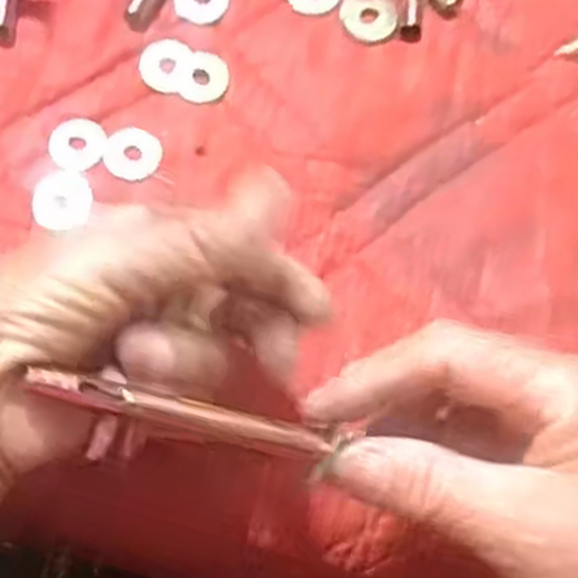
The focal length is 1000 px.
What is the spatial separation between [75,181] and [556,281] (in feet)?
0.627

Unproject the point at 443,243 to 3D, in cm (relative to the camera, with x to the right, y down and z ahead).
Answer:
(6.0, -1.7, 41.0)

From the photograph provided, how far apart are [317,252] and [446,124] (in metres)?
0.080

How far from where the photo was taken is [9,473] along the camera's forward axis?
0.289 m

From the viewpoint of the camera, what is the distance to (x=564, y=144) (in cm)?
43.5

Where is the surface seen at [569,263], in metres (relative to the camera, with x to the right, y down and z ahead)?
(0.108, -0.009, 0.409)

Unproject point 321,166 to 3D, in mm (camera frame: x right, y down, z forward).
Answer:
(12, -47, 411)

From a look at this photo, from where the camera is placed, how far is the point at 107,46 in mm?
420

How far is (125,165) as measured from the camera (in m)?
0.400

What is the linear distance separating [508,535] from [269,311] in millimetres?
103

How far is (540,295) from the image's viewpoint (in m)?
0.403

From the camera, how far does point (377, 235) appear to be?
16.09 inches

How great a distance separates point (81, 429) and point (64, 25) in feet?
0.633

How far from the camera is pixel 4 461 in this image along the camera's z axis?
286mm

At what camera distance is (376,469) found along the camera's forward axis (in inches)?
11.18

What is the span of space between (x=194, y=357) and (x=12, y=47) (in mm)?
184

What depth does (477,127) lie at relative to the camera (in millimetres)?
433
